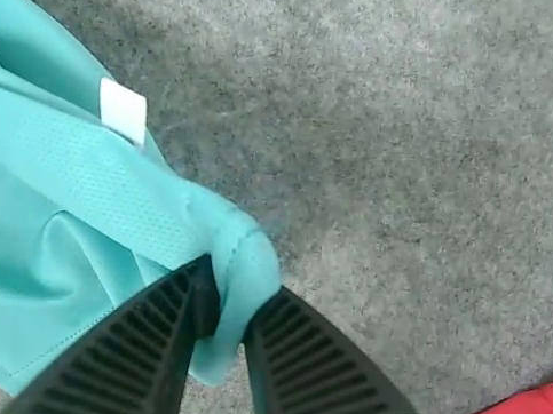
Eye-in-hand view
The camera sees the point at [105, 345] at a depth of 9.7 cm.
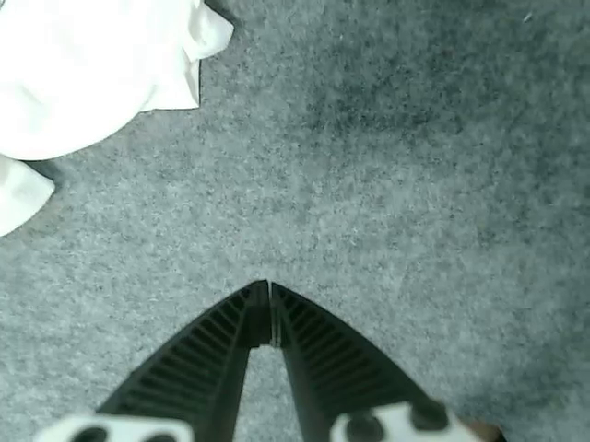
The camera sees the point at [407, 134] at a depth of 17.9 cm.
